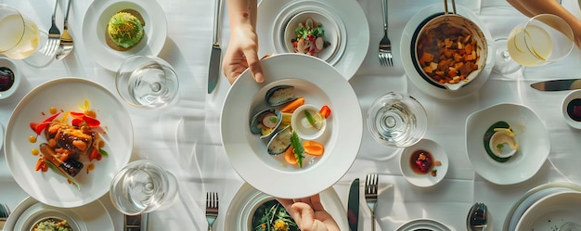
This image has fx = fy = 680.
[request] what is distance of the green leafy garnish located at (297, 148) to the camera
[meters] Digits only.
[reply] 1.30
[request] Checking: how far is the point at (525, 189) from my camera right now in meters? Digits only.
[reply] 1.41
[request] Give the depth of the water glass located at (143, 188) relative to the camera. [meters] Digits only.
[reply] 1.41
